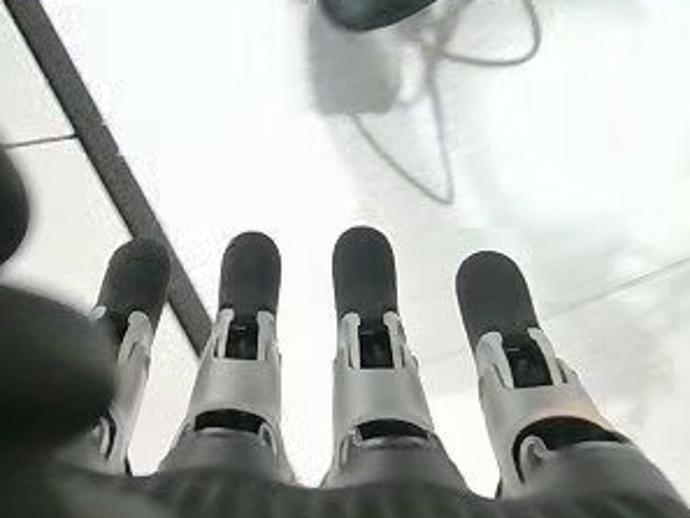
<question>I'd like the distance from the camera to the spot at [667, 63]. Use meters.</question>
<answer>about 0.509 meters</answer>
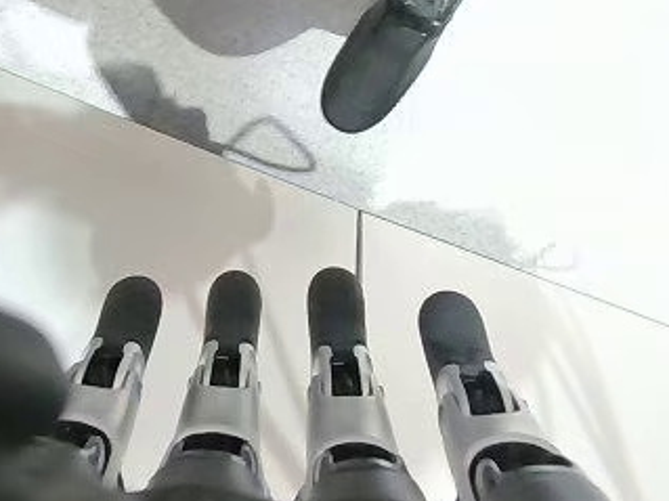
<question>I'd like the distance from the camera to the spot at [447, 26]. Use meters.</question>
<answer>about 0.536 meters</answer>
